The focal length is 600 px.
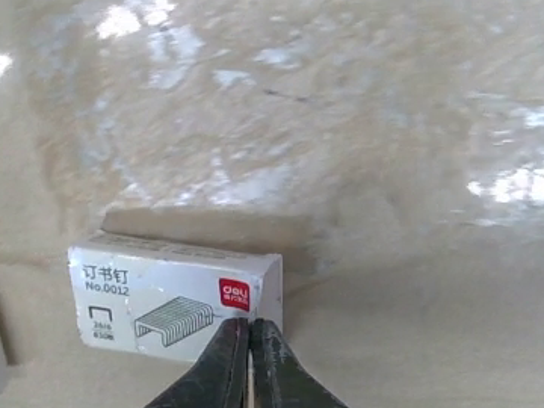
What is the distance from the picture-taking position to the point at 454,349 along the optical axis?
155 millimetres

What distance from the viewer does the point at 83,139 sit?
0.527 ft

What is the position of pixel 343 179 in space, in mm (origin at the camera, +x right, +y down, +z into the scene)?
(18, -6, 149)

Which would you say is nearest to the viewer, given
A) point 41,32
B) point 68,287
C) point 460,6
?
point 460,6

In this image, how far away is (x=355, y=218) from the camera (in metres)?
0.151

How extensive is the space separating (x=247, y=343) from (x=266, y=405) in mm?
37

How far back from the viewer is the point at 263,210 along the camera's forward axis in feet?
0.510

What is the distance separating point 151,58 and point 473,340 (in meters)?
0.109

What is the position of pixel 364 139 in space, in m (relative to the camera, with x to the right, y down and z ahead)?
(0.022, -0.015, 0.145)

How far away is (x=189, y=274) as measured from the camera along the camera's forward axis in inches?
5.69

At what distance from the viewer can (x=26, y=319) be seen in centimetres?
18.3

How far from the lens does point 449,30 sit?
13.4 centimetres

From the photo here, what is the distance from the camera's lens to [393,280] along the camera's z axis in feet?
0.503

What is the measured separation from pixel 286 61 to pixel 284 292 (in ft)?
0.197

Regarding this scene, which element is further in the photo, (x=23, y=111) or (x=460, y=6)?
(x=23, y=111)

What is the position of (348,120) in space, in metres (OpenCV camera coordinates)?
(0.018, -0.020, 0.144)

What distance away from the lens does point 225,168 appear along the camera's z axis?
0.507 feet

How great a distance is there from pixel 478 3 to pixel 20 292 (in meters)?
0.149

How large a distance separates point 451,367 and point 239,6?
0.106 m

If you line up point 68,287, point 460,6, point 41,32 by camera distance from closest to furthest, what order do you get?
point 460,6, point 41,32, point 68,287

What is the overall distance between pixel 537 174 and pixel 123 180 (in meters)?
0.104

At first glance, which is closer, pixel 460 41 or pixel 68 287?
pixel 460 41

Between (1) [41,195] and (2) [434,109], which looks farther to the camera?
(1) [41,195]
